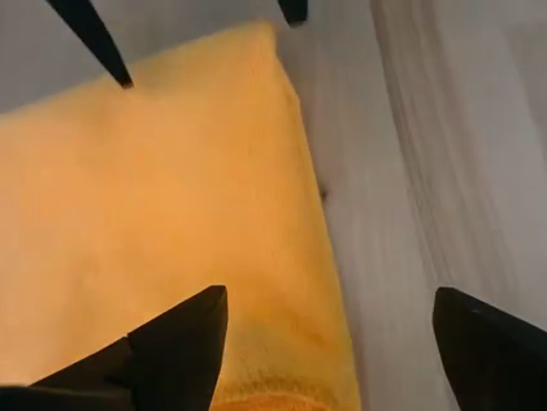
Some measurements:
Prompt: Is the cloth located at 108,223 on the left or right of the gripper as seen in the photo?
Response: left

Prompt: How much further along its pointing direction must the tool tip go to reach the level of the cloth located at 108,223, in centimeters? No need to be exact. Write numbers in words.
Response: five centimetres

